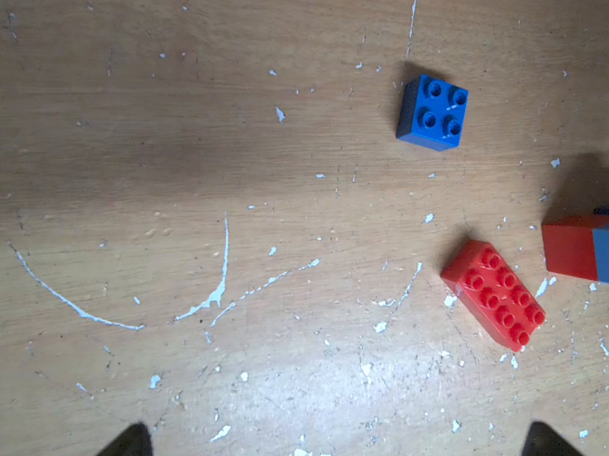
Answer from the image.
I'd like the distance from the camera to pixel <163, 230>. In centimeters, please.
The depth of pixel <163, 230> is 20.4 cm.

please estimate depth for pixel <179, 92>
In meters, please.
Looking through the camera, pixel <179, 92> is about 0.200 m away.

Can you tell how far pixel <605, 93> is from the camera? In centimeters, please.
The camera sees pixel <605, 93> at a depth of 26.4 cm.

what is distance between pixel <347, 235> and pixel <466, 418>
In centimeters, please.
distance from pixel <347, 235> to pixel <466, 418> is roughly 14.9 cm

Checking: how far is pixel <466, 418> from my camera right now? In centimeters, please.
Looking through the camera, pixel <466, 418> is about 25.7 cm away.

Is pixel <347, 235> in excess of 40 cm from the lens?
Nope

